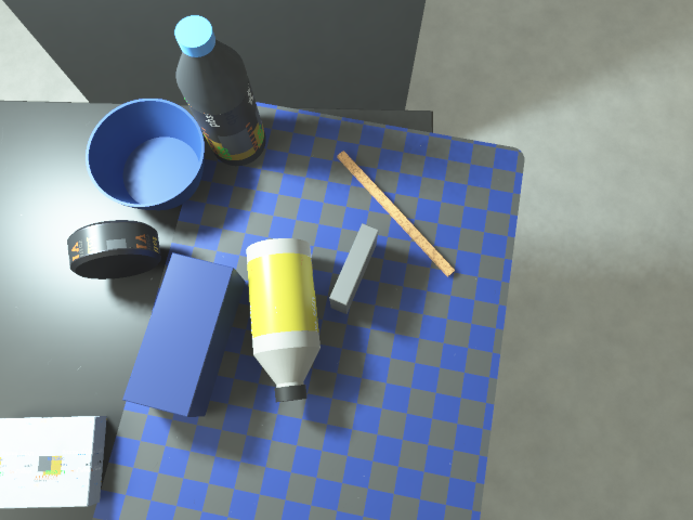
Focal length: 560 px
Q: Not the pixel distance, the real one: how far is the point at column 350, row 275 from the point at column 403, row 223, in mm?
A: 103
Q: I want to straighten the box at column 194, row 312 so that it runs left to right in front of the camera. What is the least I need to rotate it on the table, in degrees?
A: 76
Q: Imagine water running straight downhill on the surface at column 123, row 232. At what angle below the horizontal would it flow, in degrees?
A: 33
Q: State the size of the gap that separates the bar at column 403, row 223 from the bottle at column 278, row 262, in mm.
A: 96
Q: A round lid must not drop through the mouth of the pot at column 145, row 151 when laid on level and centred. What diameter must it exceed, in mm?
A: 116
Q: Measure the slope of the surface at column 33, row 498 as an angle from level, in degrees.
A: 0
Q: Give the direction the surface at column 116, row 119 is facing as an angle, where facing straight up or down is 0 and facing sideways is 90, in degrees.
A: 77
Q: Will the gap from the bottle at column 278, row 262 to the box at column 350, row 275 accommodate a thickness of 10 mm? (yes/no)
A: Yes
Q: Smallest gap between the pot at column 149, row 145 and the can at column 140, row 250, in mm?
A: 17
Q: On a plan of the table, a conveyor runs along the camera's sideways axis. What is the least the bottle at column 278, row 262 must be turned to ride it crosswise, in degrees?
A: 6
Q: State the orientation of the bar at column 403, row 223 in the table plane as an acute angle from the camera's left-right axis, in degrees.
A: 50
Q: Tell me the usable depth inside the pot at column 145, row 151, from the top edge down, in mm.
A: 52
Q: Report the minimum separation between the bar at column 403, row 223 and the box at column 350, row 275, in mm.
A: 35
